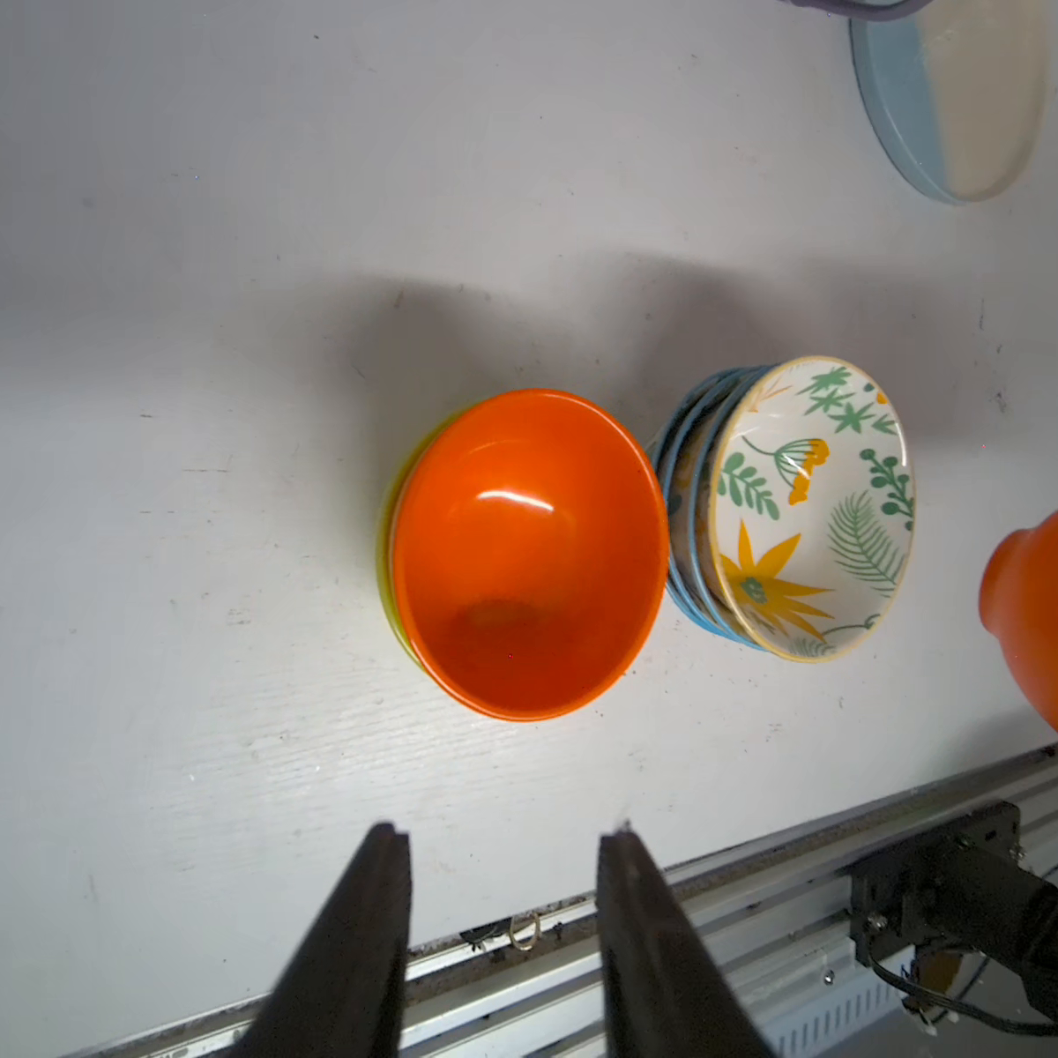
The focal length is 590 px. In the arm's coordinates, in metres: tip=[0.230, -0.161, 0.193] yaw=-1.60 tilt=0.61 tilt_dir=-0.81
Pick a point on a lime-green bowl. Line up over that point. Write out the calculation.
Lime-green bowl: at (386, 549)
Where the gripper would land: (328, 625)
Error right in the picture ~ 0.010 m
Error up in the picture ~ 0.035 m
Picture right, in the arm's axes = (cos(yaw), sin(yaw)) = (cos(-1.60), sin(-1.60)) = (-0.029, -1.000)
Picture up, in the arm's axes = (-sin(yaw), cos(yaw)) = (1.000, -0.029)
Move = error right * picture right + error up * picture up = 0.010 * (-0.029, -1.000) + 0.035 * (1.000, -0.029) = (0.035, -0.011) m
Target = tip + move = (0.230, -0.161) + (0.035, -0.011) = (0.265, -0.172) m
Length of the move = sqrt(0.035**2 + (-0.011)**2) = 0.037 m
Lined up to begin with (within 0.02 m)? 0.037 >= 0.02, so no
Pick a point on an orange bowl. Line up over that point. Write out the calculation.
Orange bowl: at (525, 549)
Where the gripper would land: (328, 625)
Error right in the picture ~ 0.080 m
Error up in the picture ~ 0.028 m
Picture right, in the arm's axes = (cos(yaw), sin(yaw)) = (cos(-1.60), sin(-1.60)) = (-0.029, -1.000)
Picture up, in the arm's axes = (-sin(yaw), cos(yaw)) = (1.000, -0.029)
Move = error right * picture right + error up * picture up = 0.080 * (-0.029, -1.000) + 0.028 * (1.000, -0.029) = (0.026, -0.081) m
Target = tip + move = (0.230, -0.161) + (0.026, -0.081) = (0.256, -0.242) m
Length of the move = sqrt(0.026**2 + (-0.081)**2) = 0.085 m
Lined up to begin with (within 0.02 m)? 0.085 >= 0.02, so no
